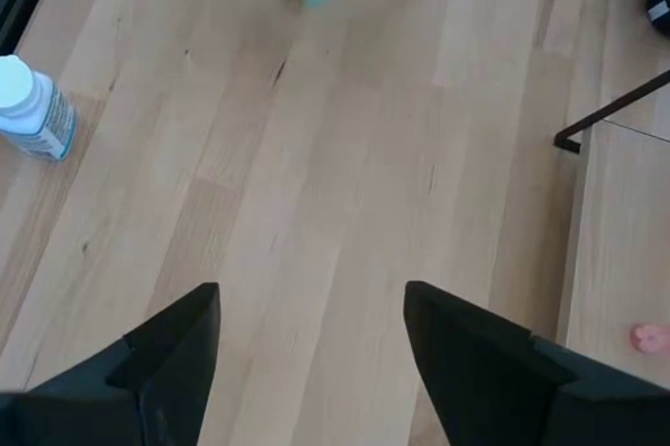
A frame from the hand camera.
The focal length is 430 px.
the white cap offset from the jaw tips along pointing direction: 20.9cm
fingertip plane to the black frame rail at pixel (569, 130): 31.3cm
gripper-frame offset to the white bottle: 18.7cm to the left / 2.8cm up / 22.0cm forward
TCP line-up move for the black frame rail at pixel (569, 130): 26.3cm to the right / 0.5cm up
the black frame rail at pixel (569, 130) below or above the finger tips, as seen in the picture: above
